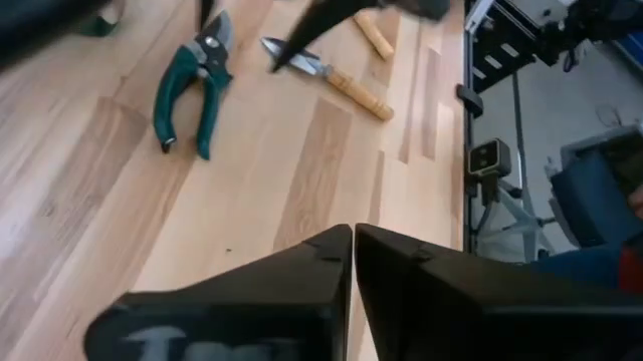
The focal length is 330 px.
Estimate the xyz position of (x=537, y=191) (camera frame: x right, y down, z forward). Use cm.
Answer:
(136.5, 4.7, 206.7)

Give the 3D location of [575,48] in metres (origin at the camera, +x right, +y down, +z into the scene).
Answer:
(0.542, -0.291, 0.693)

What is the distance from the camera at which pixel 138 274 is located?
23.0 cm

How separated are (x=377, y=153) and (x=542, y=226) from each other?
167.1cm

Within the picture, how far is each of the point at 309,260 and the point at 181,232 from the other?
0.216m

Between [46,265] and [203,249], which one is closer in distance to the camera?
[46,265]

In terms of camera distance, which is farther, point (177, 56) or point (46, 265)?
point (177, 56)

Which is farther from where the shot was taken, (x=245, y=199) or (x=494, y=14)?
(x=494, y=14)

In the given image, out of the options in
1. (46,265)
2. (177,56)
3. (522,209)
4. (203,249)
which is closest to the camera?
(46,265)

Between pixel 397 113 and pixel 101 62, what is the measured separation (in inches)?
12.75

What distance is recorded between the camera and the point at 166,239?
24.6cm

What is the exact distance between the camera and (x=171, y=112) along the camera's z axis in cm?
26.7

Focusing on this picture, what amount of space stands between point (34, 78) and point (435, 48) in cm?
51.6

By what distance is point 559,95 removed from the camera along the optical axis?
2.781 metres

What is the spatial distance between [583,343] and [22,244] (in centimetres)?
27.8

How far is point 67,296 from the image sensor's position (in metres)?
0.207

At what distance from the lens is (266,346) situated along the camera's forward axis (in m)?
0.039

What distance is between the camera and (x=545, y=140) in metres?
2.367

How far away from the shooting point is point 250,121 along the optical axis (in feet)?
1.038

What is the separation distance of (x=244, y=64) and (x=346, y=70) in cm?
13.3

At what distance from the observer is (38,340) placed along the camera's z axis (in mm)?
194

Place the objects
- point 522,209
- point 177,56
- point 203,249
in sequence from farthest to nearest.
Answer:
point 522,209, point 177,56, point 203,249

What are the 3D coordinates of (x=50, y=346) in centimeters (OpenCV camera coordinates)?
(-16.5, 9.9, 19.6)
